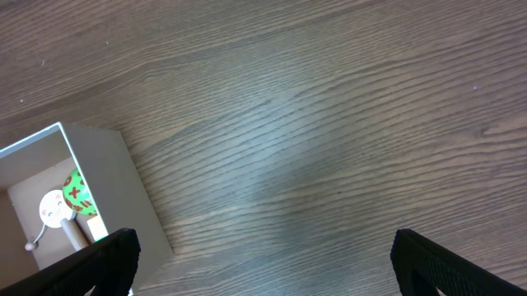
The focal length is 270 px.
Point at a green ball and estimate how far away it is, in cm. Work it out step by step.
Location: (77, 197)
Edges: (67, 177), (85, 214)
Span in the image = sqrt((85 - 67)^2 + (214 - 177)^2) = 41 px
Real span: about 4.7 cm
Depth = focal length * real span / span in the image = 270 * 4.7 / 41 = 31.0 cm
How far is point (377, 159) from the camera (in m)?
0.341
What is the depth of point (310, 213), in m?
0.345
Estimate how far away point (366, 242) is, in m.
0.338
